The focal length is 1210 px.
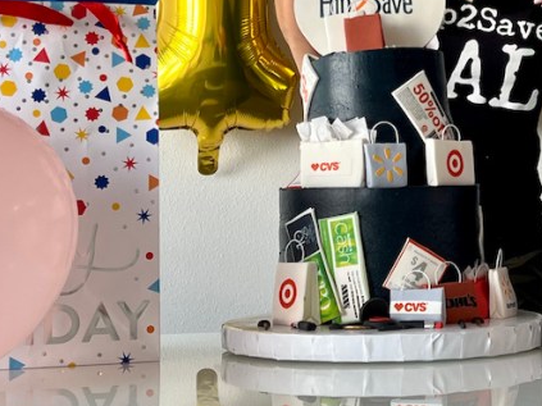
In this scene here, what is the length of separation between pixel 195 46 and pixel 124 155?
946 mm

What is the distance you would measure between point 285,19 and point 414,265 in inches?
32.0

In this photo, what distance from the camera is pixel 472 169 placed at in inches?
51.3

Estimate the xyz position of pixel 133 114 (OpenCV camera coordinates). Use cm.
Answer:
(-15, -10, 134)

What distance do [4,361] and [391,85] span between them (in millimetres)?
512

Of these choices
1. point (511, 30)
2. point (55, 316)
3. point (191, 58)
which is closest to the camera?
point (55, 316)

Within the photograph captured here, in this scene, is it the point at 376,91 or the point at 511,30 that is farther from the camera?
the point at 511,30

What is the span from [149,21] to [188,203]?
46.8 inches

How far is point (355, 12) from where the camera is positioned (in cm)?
132

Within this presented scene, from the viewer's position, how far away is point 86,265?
4.36ft

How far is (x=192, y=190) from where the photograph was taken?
2.52 m

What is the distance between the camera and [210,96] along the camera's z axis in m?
2.26

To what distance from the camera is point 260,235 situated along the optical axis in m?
2.51

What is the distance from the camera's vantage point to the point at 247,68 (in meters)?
2.28

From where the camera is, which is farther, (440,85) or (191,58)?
(191,58)

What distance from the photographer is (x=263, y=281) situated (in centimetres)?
252

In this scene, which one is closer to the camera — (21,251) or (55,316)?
(21,251)

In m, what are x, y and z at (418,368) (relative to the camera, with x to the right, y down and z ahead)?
(0.15, 0.17, 1.23)

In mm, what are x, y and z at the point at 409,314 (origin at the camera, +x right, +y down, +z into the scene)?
(142, 115, 1251)

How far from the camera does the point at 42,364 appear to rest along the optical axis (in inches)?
53.3

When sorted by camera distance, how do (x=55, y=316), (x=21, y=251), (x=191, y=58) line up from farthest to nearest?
(x=191, y=58), (x=55, y=316), (x=21, y=251)

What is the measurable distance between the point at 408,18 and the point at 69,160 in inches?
15.6

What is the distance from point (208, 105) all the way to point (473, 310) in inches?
42.0
